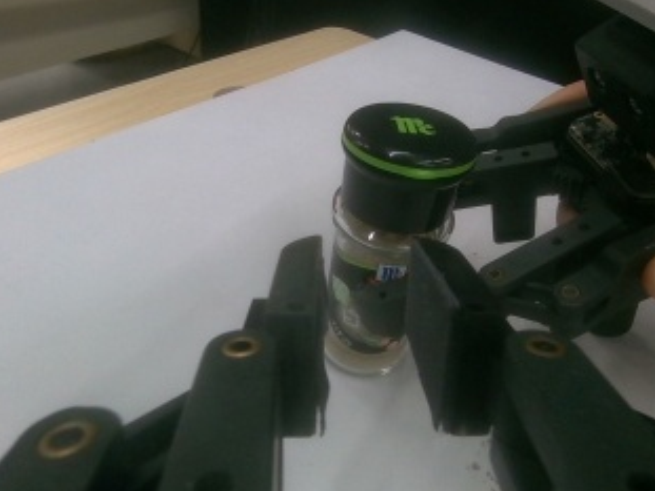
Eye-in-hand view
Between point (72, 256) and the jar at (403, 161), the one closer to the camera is the jar at (403, 161).
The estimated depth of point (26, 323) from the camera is one hundred ninety-seven millimetres.
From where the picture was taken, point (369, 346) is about one hundred eighty-two millimetres away.
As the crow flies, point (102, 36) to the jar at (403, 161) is one thousand five hundred forty-seven millimetres.
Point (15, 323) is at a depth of one hundred ninety-six millimetres.
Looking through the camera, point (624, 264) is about one hundred thirty millimetres away.
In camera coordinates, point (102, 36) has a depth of one thousand three hundred sixty-five millimetres.
